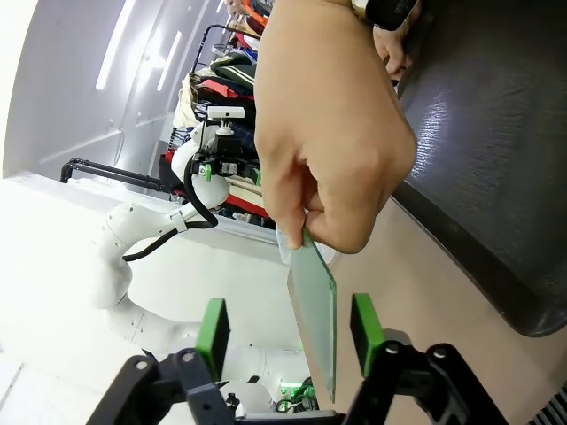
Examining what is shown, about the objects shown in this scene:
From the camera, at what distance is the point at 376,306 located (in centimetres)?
48.1

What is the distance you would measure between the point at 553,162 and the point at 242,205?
75.10 inches

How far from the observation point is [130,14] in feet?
8.31

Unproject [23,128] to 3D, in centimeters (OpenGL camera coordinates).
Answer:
(-176.4, 61.6, -158.4)

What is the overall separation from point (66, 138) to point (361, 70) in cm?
298.0

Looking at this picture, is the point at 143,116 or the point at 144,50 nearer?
the point at 144,50

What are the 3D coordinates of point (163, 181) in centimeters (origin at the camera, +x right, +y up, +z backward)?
(-76.3, 24.5, -192.0)

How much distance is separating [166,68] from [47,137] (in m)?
3.26

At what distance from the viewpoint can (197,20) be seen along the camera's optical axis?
5.10 meters

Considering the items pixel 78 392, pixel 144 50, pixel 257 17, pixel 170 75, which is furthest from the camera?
pixel 170 75

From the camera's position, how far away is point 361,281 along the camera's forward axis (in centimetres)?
55.0

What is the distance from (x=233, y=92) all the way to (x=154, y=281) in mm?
1218

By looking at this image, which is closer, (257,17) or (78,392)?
(78,392)

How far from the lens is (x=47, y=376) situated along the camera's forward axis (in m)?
2.07

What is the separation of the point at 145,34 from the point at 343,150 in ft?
13.57

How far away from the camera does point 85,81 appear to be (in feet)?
7.45

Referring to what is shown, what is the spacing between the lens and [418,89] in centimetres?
39.3

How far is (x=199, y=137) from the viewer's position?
0.67 meters

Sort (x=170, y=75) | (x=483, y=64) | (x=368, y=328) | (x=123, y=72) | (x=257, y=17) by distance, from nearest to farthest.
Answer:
(x=368, y=328) < (x=483, y=64) < (x=257, y=17) < (x=123, y=72) < (x=170, y=75)

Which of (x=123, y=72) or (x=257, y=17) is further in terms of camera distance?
(x=123, y=72)

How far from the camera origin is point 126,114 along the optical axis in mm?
3684

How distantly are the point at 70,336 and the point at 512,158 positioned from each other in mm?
2687

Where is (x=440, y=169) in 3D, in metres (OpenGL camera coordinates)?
(0.174, 0.056, -0.324)
